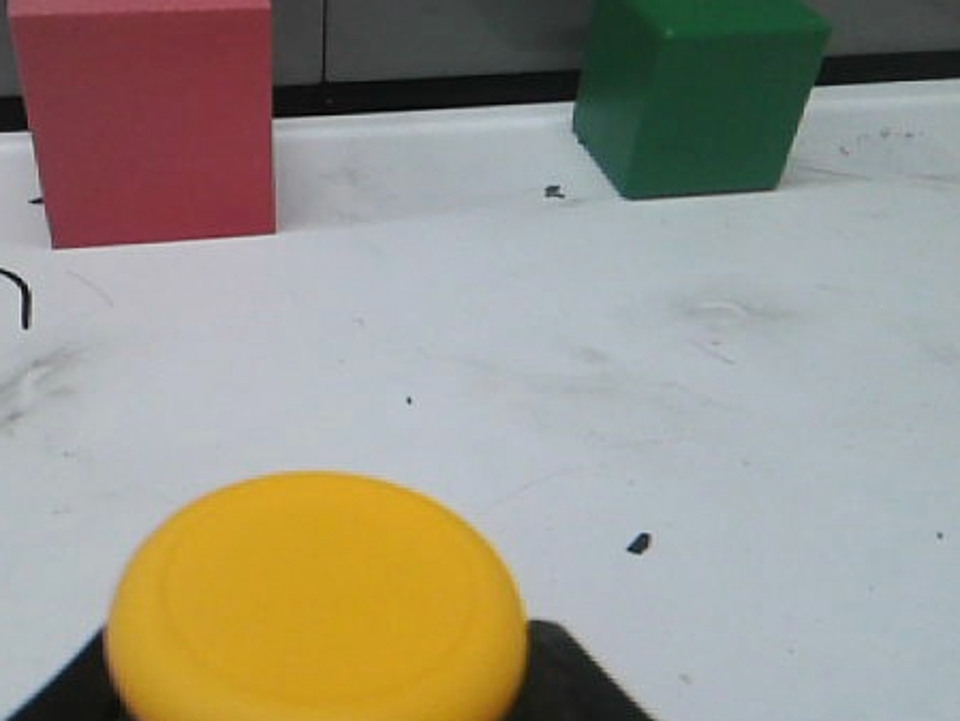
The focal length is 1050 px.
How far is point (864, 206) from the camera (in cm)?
31.0
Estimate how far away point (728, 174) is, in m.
0.30
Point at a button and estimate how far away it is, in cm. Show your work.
Pixel: (317, 625)
Edge pixels: (105, 633), (524, 633)
Span in pixels = 524 - 105 = 419 px
True span ~ 3.7 cm
Depth = focal length * true span / span in pixels = 1050 * 3.7 / 419 = 9.3 cm
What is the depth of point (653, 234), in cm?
29.4
